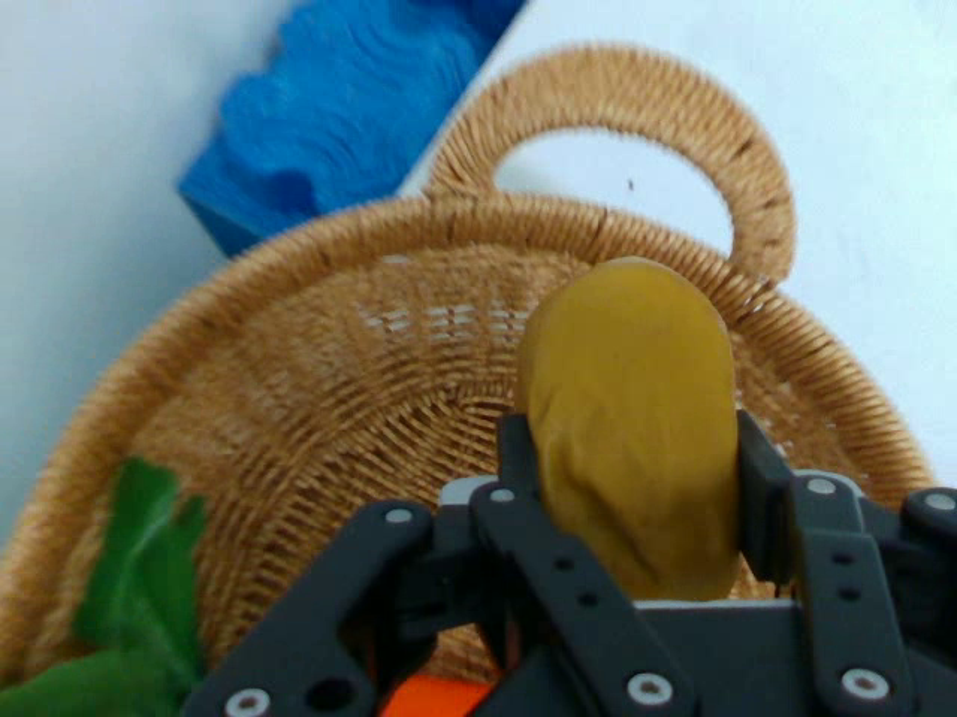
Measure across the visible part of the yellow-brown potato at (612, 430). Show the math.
True size ≈ 3.9 cm
Edges: (533, 432), (737, 427)
Apparent size = sqrt((737 - 533)^2 + (432 - 427)^2) = 204 px
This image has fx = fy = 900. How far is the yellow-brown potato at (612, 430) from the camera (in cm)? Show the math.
Depth = focal length * true size / apparent size = 900 * 3.9 / 204 = 17.2 cm
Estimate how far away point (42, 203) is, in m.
0.43
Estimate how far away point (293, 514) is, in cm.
31.9
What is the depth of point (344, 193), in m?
0.46
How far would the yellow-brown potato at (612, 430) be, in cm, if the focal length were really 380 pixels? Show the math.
Depth = focal length * true size / apparent size = 380 * 3.9 / 204 = 7.3 cm
